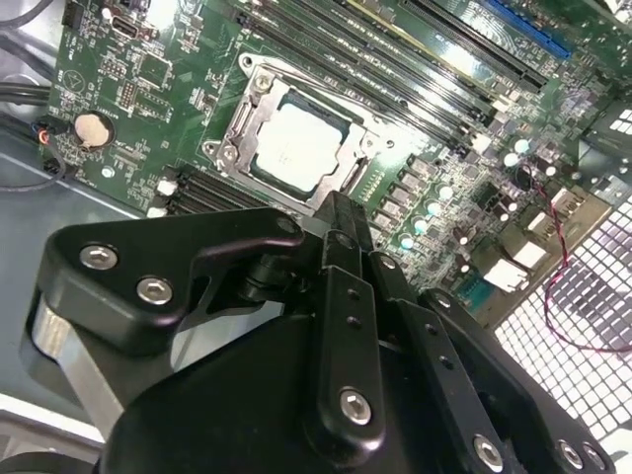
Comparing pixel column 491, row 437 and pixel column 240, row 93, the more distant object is pixel column 240, row 93.
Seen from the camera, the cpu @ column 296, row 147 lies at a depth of 23.1 cm.
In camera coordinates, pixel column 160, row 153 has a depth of 24.5 cm.
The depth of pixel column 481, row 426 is 7.0 cm.
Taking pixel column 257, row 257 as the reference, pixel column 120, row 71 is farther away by 11.9 cm.
